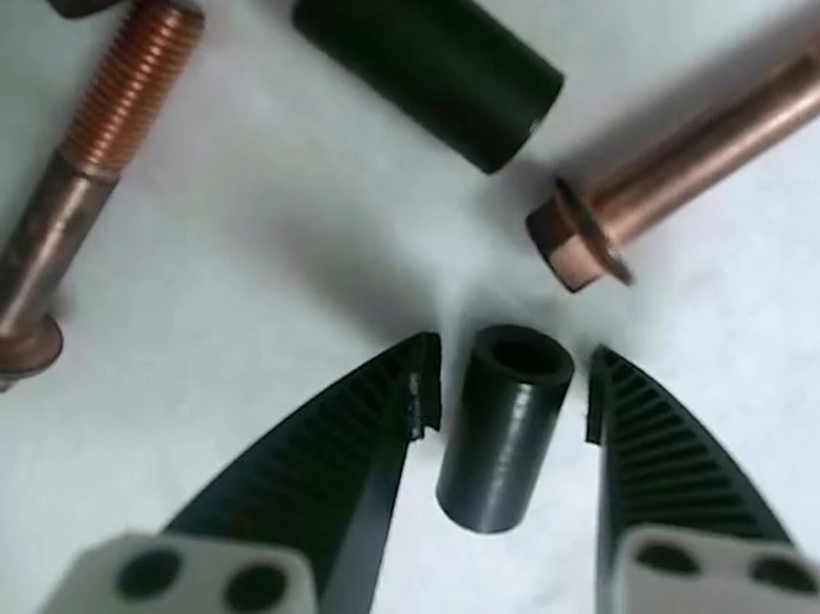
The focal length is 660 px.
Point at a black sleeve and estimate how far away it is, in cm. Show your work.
Pixel: (504, 430)
Opposite edges: (466, 529), (533, 328)
Span in pixels = √((533 - 466)² + (529 - 328)²) = 212 px
Actual span ≈ 4.1 cm
Depth = focal length · actual span / span in pixels = 660 · 4.1 / 212 = 12.8 cm
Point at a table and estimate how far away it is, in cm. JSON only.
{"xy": [817, 397], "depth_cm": 12.5}
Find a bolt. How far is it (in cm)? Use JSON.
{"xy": [701, 155], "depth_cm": 10.0}
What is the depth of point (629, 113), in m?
0.105
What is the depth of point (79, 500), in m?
0.149
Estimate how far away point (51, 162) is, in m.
0.108
